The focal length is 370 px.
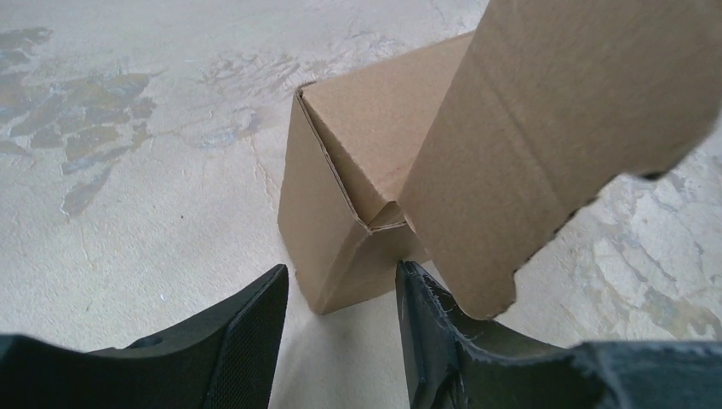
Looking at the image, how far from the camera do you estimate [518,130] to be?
66mm

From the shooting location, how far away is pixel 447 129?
8.3cm

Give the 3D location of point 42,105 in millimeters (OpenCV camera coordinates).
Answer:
(-196, -62, 218)

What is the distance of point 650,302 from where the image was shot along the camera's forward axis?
0.695 ft

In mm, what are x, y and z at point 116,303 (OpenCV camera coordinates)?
(-112, 43, 162)

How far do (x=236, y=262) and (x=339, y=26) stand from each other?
24.1cm

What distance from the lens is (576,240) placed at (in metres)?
0.229

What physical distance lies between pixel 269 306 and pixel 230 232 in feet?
0.299

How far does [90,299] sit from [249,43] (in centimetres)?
21.7

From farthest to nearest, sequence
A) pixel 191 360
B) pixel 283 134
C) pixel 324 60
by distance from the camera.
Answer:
pixel 324 60 → pixel 283 134 → pixel 191 360

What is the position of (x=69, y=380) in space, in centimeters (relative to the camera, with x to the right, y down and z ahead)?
(-3.2, 1.9, 3.9)

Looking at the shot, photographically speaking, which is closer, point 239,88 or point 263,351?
point 263,351

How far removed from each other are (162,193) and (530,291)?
210mm

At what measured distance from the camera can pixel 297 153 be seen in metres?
0.133

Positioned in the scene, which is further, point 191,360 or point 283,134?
point 283,134

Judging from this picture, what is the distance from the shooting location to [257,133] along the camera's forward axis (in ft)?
0.772

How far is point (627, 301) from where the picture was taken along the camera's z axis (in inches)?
8.26

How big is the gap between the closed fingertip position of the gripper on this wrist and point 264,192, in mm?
86

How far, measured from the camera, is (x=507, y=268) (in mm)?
73

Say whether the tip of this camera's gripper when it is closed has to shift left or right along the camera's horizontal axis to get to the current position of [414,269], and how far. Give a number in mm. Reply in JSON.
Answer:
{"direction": "right", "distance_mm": 26}

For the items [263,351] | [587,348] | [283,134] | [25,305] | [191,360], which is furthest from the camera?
[283,134]

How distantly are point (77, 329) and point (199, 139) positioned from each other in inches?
4.67

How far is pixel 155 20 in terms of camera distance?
286 mm

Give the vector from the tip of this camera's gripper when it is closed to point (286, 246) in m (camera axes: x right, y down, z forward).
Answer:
(-0.033, -0.004, 0.040)

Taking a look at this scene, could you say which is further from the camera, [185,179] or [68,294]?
[185,179]

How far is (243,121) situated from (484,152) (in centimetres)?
20.0

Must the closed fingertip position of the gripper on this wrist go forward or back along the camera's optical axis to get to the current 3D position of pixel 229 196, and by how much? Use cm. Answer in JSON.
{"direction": "forward", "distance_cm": 5.6}
